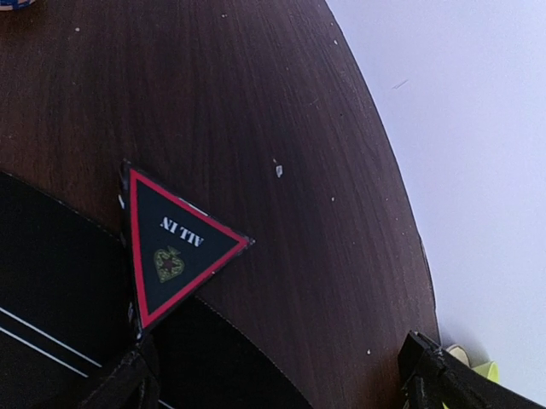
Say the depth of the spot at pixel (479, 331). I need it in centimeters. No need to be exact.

23cm

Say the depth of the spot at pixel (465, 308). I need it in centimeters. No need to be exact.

25cm

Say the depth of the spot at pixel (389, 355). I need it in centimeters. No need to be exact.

19cm

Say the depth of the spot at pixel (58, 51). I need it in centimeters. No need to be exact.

10cm

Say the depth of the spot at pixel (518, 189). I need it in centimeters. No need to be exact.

21cm

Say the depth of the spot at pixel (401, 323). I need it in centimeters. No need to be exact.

21cm

